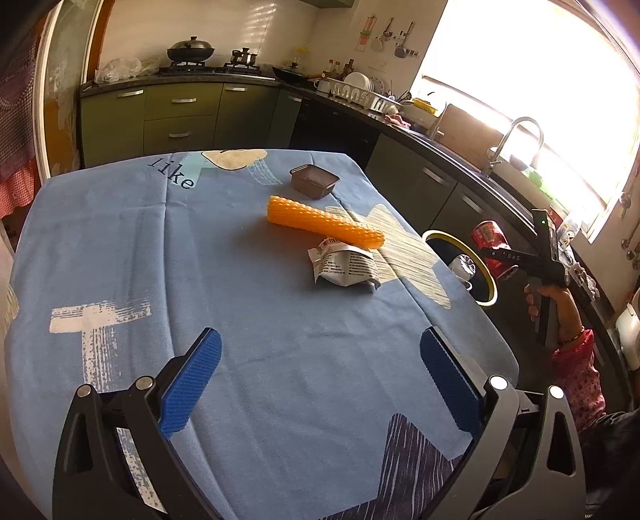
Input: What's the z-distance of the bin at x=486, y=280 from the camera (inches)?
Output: 20.0 inches
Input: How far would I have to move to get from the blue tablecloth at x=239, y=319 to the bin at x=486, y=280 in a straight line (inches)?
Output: 22.7 inches
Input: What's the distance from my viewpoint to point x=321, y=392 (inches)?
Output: 6.9 inches
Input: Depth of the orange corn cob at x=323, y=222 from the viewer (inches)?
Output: 10.6 inches
